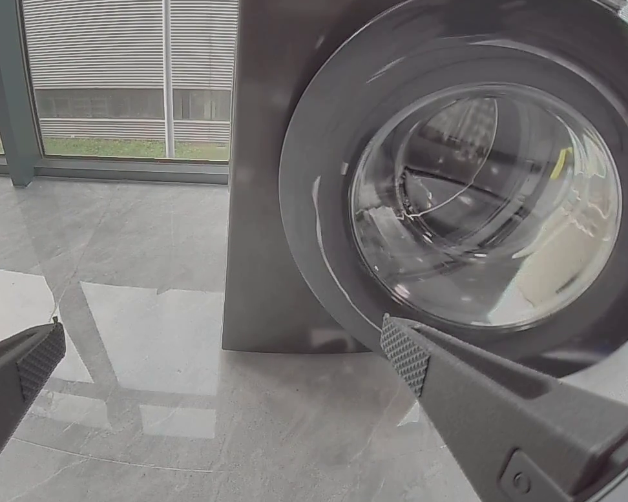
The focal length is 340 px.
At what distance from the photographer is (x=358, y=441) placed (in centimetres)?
61.6

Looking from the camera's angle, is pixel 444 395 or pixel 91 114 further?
pixel 91 114

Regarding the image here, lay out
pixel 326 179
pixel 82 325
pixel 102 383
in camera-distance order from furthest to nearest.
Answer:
pixel 82 325 → pixel 102 383 → pixel 326 179

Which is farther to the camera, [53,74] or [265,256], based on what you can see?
[53,74]

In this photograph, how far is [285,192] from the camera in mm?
401

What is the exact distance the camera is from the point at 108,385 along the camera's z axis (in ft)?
1.846

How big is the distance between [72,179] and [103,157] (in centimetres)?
14.5

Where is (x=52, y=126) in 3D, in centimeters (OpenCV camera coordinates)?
(-94.0, -41.3, 91.5)

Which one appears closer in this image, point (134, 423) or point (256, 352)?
point (134, 423)

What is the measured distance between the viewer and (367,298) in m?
0.540

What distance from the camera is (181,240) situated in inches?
35.73

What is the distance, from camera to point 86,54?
2.571 feet

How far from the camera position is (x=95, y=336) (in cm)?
62.4

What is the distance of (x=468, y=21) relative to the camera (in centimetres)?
30.4

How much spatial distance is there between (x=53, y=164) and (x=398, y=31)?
4.054 feet

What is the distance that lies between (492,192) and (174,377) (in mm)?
635

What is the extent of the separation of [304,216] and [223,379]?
1.300 feet

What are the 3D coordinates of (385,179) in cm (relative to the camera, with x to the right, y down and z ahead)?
(9.6, -9.1, 44.9)

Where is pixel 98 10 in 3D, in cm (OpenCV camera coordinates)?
(-63.4, -72.0, 70.3)

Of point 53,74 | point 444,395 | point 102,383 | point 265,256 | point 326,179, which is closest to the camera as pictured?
point 444,395

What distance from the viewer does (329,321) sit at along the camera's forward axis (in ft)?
2.114

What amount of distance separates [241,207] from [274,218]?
4.9cm

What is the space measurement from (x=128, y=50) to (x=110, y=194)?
0.496 meters
